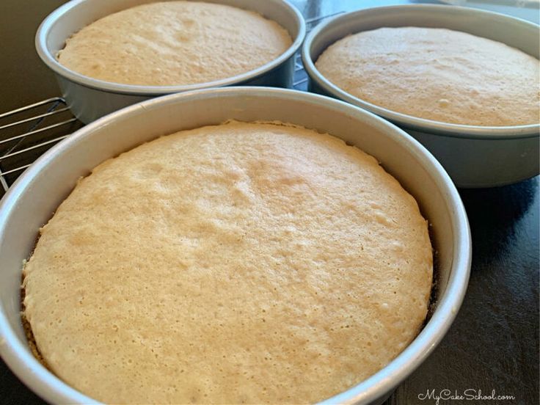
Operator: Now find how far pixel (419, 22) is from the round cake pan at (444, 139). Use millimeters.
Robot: It comes to 220 millimeters.
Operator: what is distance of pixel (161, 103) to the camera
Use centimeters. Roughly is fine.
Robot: Roughly 46 centimeters.
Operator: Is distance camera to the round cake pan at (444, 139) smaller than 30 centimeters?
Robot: No.
